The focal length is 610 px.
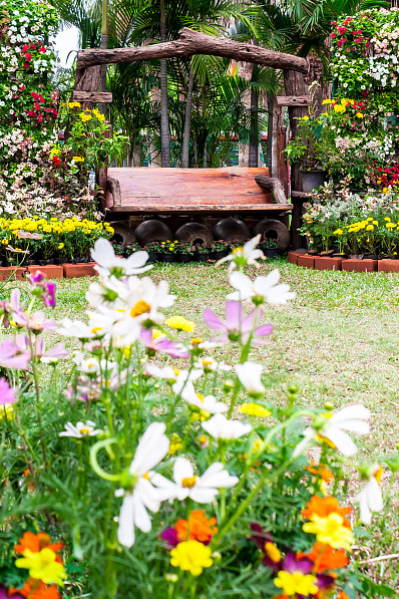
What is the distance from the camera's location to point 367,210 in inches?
254

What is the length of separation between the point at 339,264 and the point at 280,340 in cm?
282

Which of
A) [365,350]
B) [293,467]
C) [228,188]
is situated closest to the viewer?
[293,467]

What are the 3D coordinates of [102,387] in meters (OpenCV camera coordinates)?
(-0.15, 0.14, 0.97)

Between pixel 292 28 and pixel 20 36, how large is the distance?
424cm

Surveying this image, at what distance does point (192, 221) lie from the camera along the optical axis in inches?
292

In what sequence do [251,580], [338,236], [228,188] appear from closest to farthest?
[251,580], [338,236], [228,188]

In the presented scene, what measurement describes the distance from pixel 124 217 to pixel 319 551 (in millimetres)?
6527

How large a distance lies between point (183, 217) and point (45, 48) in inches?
97.1

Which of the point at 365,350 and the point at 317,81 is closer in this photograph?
the point at 365,350

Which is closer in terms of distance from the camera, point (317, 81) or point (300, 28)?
point (317, 81)

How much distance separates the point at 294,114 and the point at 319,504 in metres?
7.09

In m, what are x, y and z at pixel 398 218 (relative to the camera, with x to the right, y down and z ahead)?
(2.06, -0.84, 6.26)

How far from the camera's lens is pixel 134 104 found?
38.0ft

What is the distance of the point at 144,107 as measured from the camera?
38.5 ft

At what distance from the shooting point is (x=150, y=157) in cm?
1640

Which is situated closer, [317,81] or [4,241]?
[4,241]

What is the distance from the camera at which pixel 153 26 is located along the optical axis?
32.6 feet

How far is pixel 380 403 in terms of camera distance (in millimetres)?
2558

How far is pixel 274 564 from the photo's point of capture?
83 cm

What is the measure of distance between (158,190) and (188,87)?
3360 millimetres

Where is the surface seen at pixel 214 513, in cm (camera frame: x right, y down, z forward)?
(2, 33, 97)

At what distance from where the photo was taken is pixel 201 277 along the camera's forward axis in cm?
585
